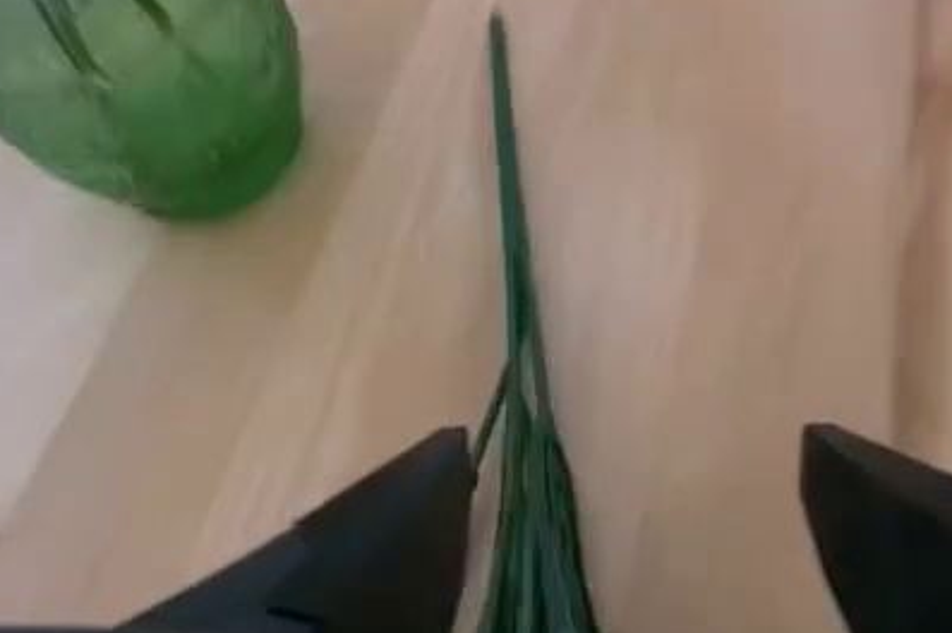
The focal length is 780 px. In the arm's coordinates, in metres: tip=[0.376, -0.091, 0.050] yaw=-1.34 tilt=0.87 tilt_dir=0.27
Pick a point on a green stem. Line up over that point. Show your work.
Green stem: pixel (511, 305)
Where the gripper would land: (627, 571)
Offset right in the picture ≈ -0.026 m
Offset up in the picture ≈ 0.064 m
Picture right, in the arm's axes = (cos(yaw), sin(yaw)) = (cos(-1.34), sin(-1.34)) = (0.229, -0.973)
Picture up, in the arm's axes = (-sin(yaw), cos(yaw)) = (0.973, 0.229)
Move = offset right × picture right + offset up × picture up = -0.026 × (0.229, -0.973) + 0.064 × (0.973, 0.229) = (0.056, 0.040) m
New position = tip + move = (0.376, -0.091) + (0.056, 0.040) = (0.432, -0.051) m
Distance to move = √(0.056² + 0.040²) = 0.069 m
Lined up before moving (within 0.02 m)? 0.069 ≥ 0.02, so no
